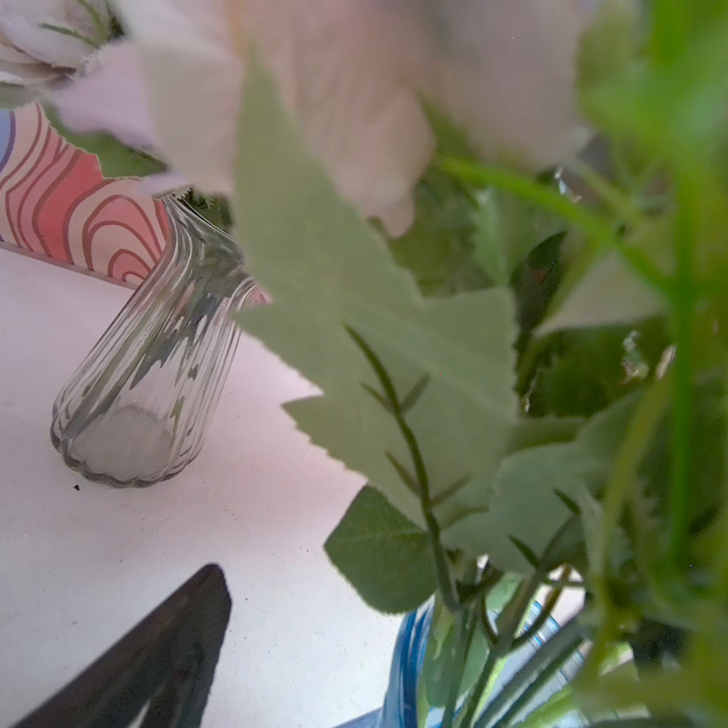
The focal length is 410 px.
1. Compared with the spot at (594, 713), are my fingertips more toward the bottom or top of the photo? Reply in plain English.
The fingertips are closer to the top edge than the spot at (594, 713).
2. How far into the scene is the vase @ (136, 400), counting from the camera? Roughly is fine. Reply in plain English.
The vase @ (136, 400) sits about 284 millimeters away.
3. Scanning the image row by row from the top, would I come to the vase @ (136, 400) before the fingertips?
Yes.
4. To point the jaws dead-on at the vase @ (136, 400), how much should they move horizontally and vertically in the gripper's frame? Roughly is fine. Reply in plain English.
Go 201 millimeters to the left and 65 millimeters down.
